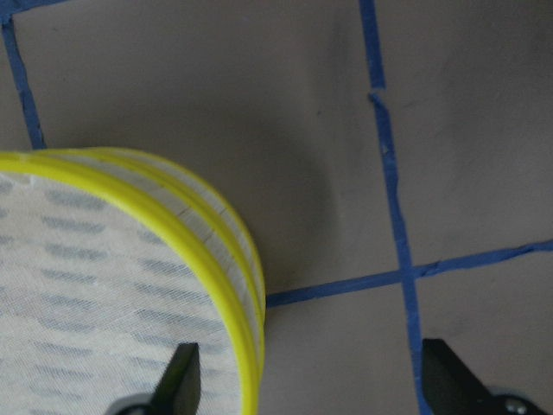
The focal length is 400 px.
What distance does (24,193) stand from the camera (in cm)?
20.0

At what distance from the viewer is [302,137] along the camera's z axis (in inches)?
11.08

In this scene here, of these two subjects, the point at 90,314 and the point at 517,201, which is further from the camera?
the point at 517,201

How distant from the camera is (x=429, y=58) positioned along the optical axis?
27.2 centimetres

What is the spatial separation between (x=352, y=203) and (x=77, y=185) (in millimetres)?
183

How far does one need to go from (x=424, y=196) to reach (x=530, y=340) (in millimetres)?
141

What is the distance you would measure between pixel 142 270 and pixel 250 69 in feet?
0.496

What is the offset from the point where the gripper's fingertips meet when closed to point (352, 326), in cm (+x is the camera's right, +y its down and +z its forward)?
(4.4, 3.2, 14.4)

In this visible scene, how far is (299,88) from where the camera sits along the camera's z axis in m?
0.276

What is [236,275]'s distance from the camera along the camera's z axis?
0.671 feet

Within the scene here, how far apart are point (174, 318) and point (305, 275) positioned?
0.112 metres

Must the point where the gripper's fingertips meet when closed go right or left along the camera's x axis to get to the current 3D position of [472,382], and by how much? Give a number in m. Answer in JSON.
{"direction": "right", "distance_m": 0.042}

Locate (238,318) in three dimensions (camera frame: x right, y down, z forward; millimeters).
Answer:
(-18, 49, 177)

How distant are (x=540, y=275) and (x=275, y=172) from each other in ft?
0.689

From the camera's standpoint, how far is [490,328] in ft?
0.994

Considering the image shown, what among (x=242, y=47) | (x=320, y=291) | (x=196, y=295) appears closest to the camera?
(x=196, y=295)

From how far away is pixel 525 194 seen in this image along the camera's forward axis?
28.6cm

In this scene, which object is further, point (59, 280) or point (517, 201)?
point (517, 201)

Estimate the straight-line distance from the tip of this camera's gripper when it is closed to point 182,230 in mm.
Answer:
72

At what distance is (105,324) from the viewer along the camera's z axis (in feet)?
0.714

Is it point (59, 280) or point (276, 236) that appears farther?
point (276, 236)

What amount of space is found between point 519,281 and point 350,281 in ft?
0.411

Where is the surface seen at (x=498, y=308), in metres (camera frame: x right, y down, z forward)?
(0.165, 0.075, 0.300)

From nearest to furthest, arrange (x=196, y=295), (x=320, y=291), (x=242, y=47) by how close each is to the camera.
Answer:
(x=196, y=295) → (x=242, y=47) → (x=320, y=291)

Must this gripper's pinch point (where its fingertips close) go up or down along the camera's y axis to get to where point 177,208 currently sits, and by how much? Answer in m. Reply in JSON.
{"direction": "up", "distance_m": 0.057}

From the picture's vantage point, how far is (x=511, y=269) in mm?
295

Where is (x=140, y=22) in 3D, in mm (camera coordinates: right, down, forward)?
(-93, -125, 271)
